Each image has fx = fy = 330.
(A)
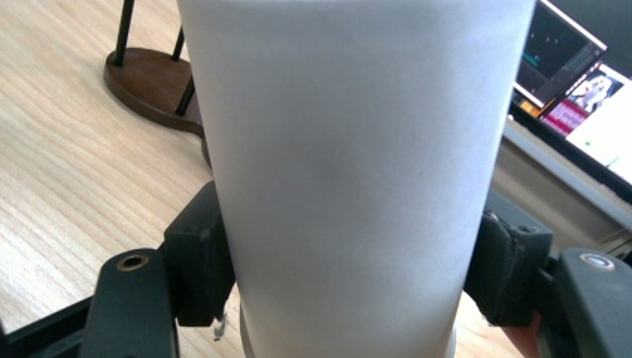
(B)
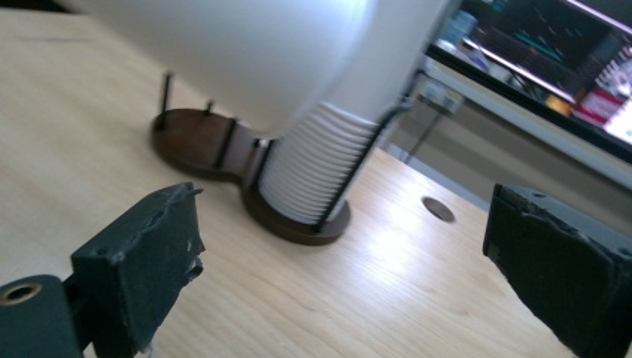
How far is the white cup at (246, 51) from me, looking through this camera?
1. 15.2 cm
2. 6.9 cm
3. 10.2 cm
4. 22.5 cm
3
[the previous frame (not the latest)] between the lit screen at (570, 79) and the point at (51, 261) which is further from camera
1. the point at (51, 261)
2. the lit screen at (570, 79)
2
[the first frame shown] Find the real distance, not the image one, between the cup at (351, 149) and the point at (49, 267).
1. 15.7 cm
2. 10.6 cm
1
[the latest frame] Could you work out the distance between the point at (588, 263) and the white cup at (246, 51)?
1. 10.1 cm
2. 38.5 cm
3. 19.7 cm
1
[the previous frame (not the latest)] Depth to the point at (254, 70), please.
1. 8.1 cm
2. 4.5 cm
2
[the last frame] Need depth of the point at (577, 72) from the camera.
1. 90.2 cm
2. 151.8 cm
2
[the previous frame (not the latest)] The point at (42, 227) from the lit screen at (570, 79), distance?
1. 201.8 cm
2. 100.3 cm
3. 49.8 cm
1
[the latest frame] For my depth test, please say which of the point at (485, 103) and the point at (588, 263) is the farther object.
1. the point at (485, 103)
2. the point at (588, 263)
1
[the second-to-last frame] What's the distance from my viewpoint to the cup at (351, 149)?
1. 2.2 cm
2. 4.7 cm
2
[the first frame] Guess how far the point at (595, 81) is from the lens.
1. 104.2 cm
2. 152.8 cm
2
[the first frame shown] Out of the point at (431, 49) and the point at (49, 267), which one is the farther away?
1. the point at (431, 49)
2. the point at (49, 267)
2
